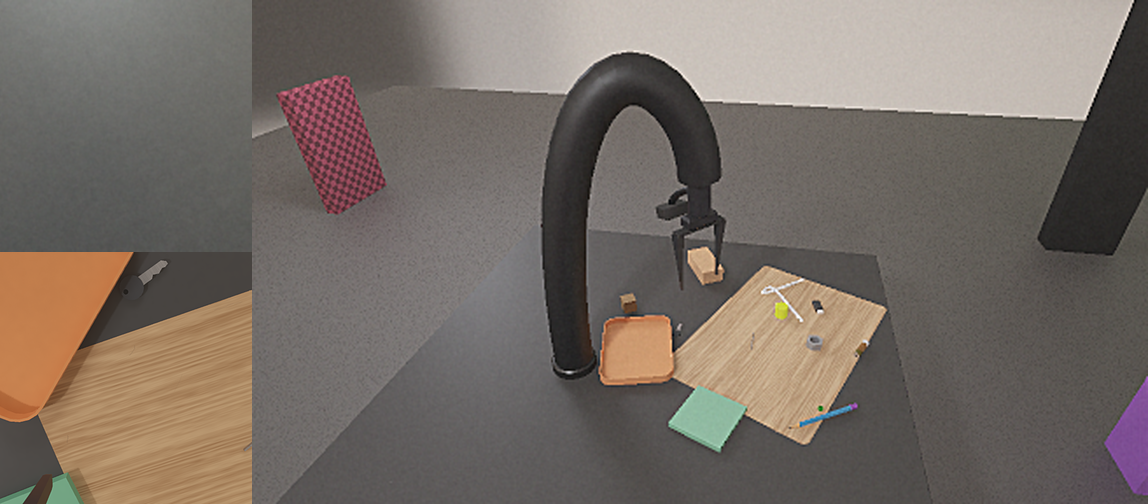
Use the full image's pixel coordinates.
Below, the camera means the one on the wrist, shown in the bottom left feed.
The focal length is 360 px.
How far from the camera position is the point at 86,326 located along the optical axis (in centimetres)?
29.1

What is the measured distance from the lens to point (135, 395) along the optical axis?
30.8cm

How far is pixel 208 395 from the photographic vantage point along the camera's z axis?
1.004 ft

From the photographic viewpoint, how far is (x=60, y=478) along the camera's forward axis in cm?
32.0

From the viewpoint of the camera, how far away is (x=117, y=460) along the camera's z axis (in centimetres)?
32.2

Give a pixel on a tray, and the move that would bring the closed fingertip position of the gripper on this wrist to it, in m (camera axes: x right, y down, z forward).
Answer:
[10,321], offset (-0.106, -0.081, 0.159)

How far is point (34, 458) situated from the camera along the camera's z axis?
12.74 inches

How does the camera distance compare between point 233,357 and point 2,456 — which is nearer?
point 233,357

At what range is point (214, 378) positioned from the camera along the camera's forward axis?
30.2 centimetres

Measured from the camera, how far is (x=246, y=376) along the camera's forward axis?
0.301 metres

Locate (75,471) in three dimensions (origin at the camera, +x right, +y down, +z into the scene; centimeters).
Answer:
(-4.5, 8.4, 32.6)

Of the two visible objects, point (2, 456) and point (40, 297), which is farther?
point (2, 456)

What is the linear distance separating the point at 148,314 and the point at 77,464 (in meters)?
0.146

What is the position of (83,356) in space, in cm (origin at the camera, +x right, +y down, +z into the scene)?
(-3.5, -1.8, 30.0)

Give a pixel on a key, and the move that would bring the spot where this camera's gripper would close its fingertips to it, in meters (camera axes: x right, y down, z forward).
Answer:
(139, 282), offset (-0.004, -0.112, 0.149)

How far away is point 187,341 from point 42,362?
0.120m

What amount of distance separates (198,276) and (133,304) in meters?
0.056

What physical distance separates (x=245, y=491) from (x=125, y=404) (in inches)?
5.47
